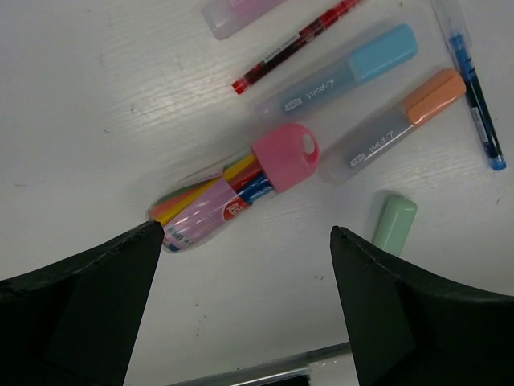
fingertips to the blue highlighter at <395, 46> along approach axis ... 130 millimetres.
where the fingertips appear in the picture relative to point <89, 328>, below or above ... Above.
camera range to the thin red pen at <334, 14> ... 211 millimetres.
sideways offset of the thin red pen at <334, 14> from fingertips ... 57 millimetres right.
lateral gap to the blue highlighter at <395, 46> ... 98 millimetres right.
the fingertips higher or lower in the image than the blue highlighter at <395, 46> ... Lower.
